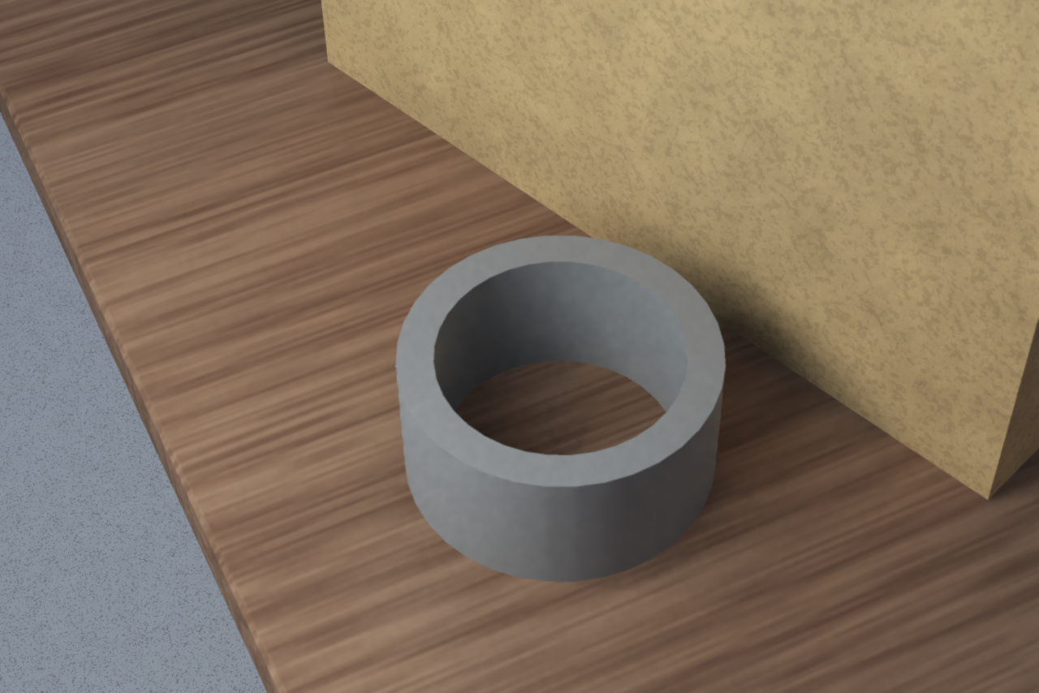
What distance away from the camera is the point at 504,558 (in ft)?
1.98

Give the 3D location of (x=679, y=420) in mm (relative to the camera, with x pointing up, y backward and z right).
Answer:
(-22, -586, 46)

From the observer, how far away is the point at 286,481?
63.4 centimetres

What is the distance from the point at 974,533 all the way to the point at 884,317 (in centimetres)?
7.2

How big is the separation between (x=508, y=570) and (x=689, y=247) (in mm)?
128

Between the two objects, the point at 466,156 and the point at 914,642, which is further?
the point at 466,156

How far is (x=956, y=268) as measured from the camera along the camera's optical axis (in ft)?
1.88

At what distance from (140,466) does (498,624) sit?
83.8cm

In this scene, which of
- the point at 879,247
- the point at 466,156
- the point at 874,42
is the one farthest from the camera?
the point at 466,156

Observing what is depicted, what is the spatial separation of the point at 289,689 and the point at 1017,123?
0.26 metres

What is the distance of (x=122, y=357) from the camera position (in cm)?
67.4

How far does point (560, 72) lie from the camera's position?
2.155 feet

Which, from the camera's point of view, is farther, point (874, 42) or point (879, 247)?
point (879, 247)

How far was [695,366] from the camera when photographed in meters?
0.60

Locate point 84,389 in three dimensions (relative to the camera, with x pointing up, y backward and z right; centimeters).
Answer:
(-3.0, -144.2, -31.1)

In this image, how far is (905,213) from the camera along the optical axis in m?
0.57

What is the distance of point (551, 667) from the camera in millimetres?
588

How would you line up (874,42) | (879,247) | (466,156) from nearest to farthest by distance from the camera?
(874,42) < (879,247) < (466,156)

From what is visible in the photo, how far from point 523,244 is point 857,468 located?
0.13 meters

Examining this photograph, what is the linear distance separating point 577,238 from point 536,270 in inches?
0.68

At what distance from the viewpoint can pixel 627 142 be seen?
25.69 inches

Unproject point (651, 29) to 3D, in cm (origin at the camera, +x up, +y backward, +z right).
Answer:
(9.6, -61.0, 4.0)
